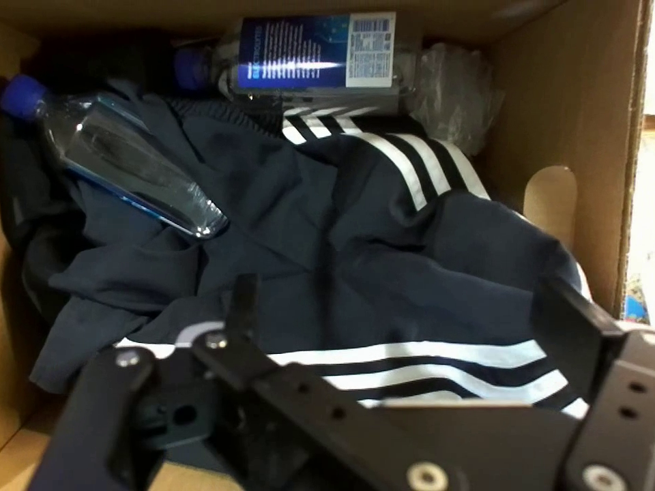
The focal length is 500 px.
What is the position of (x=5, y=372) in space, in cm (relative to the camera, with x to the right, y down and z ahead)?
(-23.6, 9.3, 35.7)

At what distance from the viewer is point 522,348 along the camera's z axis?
0.23 metres

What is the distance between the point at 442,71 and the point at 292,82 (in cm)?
12.9

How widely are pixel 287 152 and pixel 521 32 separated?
192mm

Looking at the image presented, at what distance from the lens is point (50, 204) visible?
0.36 meters

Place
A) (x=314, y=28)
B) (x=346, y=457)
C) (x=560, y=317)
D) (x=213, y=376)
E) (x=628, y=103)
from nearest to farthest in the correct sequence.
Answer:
(x=346, y=457) < (x=213, y=376) < (x=560, y=317) < (x=628, y=103) < (x=314, y=28)

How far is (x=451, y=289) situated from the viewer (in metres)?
0.25

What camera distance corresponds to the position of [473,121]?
39.6 centimetres

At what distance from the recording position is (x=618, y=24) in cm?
26.9

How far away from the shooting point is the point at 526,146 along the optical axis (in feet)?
1.20

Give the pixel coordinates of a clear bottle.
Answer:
[134, 159]

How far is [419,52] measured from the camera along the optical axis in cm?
33.0

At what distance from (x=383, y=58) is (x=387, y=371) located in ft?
0.67

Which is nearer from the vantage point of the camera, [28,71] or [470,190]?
[470,190]

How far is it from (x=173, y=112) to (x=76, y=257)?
0.13m

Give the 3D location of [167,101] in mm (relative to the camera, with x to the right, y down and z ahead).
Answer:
(-122, -109, 375)

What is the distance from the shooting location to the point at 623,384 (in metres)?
0.10
